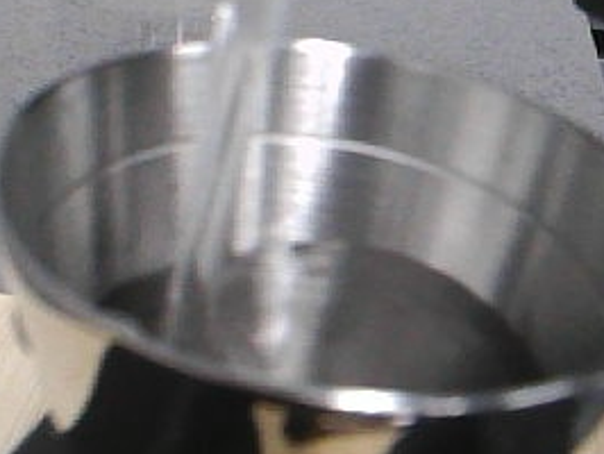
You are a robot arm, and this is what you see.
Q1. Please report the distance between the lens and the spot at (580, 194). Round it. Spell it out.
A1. eleven centimetres

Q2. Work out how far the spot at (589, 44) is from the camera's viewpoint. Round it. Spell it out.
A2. sixty-five centimetres

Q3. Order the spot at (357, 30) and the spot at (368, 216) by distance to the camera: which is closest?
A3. the spot at (368, 216)

